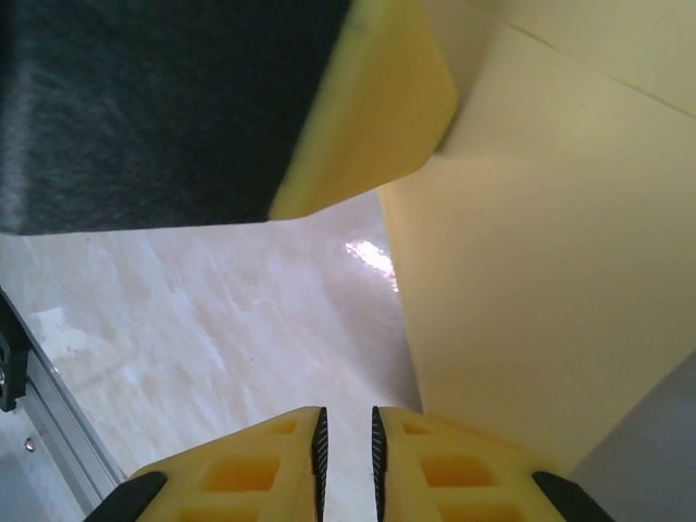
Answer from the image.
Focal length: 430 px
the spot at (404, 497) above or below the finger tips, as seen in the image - below
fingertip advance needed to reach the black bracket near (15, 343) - 14.3 cm
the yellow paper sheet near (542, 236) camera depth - 7.8 cm
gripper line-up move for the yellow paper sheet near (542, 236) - right: 3.5 cm, up: 4.3 cm
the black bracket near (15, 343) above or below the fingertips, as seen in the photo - above
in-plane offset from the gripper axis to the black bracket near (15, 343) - left: 20.2 cm, down: 8.2 cm
